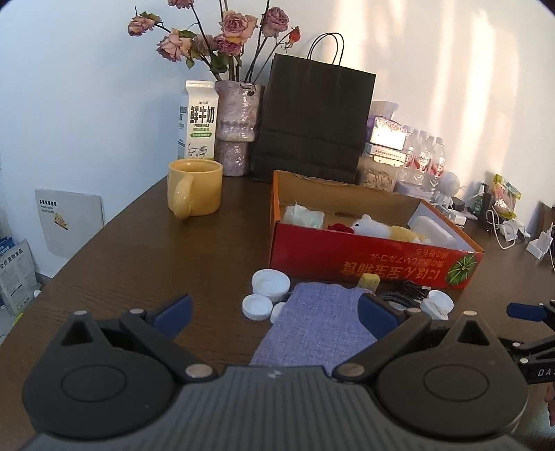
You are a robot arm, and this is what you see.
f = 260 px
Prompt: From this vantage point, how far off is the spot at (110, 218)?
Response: 82.9 cm.

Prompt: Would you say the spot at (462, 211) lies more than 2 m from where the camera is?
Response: Nope.

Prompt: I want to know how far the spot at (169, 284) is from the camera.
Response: 26.9 cm.

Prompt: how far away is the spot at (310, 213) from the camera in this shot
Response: 35.5 cm.

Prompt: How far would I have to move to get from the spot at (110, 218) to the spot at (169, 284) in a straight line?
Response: 75.8 cm.

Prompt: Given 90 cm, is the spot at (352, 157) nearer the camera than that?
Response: Yep.

